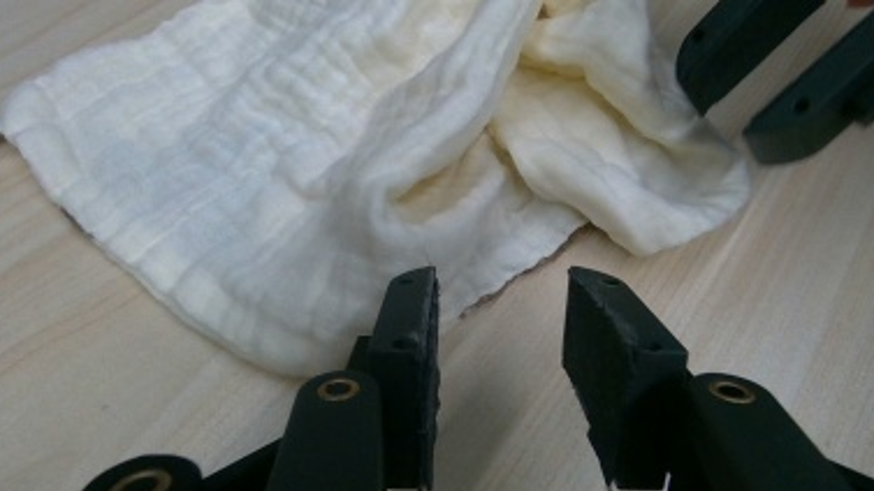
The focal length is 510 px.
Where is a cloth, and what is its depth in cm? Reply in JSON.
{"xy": [293, 149], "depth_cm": 15.9}
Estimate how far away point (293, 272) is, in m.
0.122
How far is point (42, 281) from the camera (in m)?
0.133
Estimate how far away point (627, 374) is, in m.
0.071
